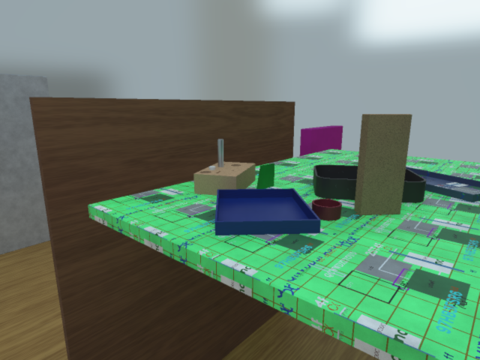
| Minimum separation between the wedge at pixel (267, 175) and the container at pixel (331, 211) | 19 cm |
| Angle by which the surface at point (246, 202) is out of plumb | 90 deg |
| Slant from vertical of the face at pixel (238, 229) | 0 deg |
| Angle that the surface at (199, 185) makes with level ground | 90 deg |
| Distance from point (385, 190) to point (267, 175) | 28 cm |
